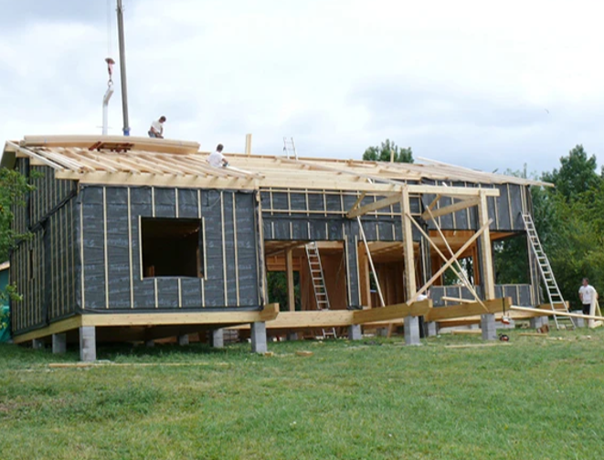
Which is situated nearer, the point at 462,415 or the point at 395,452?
the point at 395,452

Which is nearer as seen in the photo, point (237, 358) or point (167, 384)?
point (167, 384)

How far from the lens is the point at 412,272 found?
18625 mm

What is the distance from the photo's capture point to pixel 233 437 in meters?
8.75

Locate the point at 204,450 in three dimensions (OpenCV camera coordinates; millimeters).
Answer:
(-945, 2127, 8303)

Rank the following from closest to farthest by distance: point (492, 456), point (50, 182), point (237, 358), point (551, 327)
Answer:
point (492, 456) → point (237, 358) → point (50, 182) → point (551, 327)

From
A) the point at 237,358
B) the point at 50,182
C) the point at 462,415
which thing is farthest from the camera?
the point at 50,182

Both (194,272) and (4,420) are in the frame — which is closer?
(4,420)

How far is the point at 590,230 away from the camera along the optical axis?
39.7 meters

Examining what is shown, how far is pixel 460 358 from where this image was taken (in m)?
14.6

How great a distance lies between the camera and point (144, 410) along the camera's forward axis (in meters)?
10.3

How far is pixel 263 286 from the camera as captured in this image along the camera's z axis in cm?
1823

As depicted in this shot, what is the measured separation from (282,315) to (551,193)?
32876mm

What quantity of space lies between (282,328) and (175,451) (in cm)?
1414

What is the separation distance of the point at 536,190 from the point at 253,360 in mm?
24041

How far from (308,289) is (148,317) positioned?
10.5 meters

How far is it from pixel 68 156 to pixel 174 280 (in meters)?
4.19

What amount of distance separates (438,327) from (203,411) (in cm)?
1412

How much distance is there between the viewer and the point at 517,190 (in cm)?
2514

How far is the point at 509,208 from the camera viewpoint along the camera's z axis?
24871 millimetres

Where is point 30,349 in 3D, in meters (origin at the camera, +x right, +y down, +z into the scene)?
(-6.43, 2.84, 20.34)

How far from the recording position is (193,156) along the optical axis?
22.9 metres

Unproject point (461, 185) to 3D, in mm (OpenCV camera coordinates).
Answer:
(4552, -1275, 24534)
